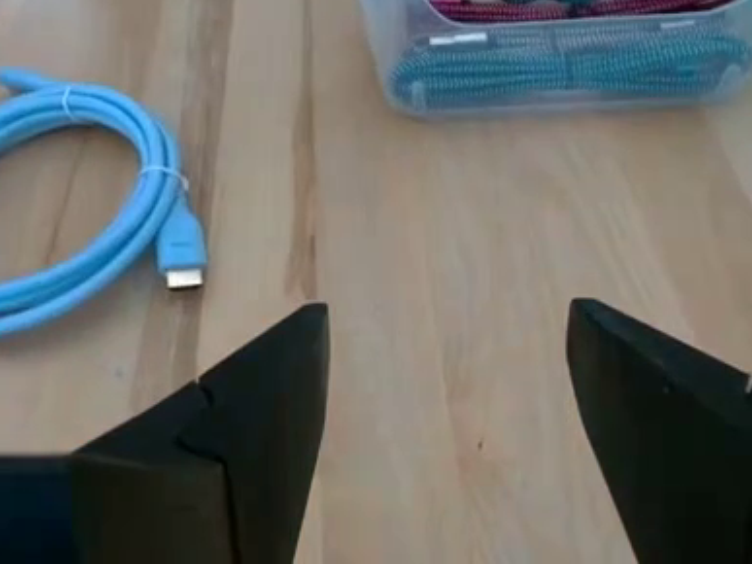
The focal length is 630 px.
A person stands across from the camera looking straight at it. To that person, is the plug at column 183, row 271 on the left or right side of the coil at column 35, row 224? left
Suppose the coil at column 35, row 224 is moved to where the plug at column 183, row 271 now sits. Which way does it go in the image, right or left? right
